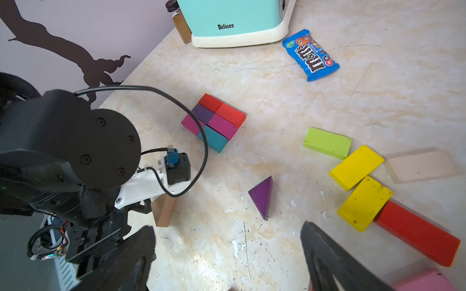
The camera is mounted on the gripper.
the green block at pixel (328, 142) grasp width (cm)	3.4
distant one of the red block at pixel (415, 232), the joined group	joined group
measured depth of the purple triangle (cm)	23.5
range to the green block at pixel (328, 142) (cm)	25.2
